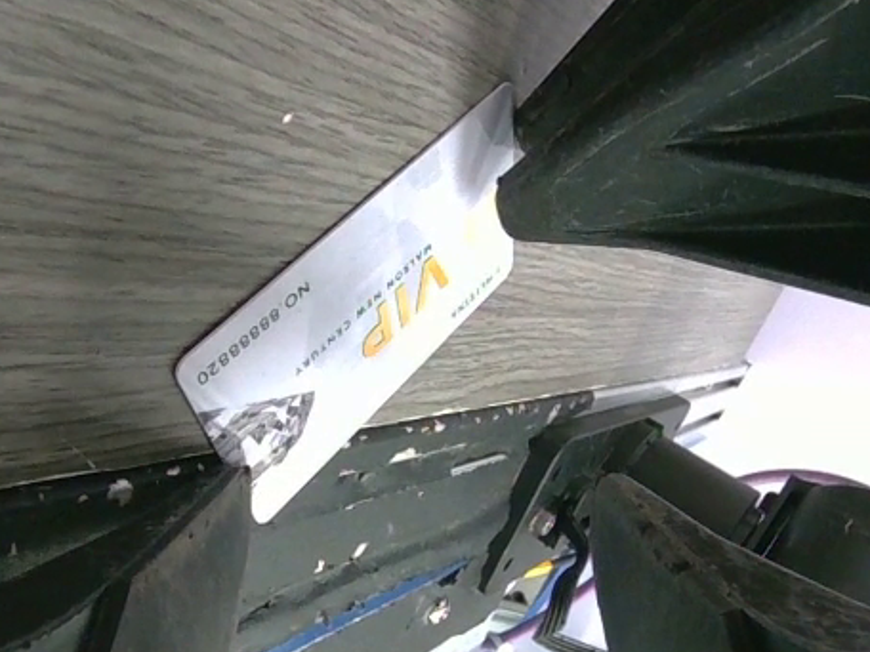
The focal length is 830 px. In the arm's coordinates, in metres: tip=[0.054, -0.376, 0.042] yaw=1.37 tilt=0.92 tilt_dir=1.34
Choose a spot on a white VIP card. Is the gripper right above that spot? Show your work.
White VIP card: at (302, 363)
Going straight down, the gripper lands at: (304, 417)
Offset right in the picture ≈ 0.002 m
Offset up in the picture ≈ 0.014 m
Picture right, in the arm's axes = (cos(yaw), sin(yaw)) = (cos(1.37), sin(1.37)) = (0.199, 0.980)
Picture up, in the arm's axes = (-sin(yaw), cos(yaw)) = (-0.980, 0.199)
Move = offset right * picture right + offset up * picture up = 0.002 * (0.199, 0.980) + 0.014 * (-0.980, 0.199) = (-0.013, 0.005) m
Target = tip + move = (0.054, -0.376) + (-0.013, 0.005) = (0.041, -0.371) m
Length of the move = sqrt((-0.013)^2 + 0.005^2) = 0.014 m
Lined up (within 0.02 m)? 0.014 < 0.02, so yes
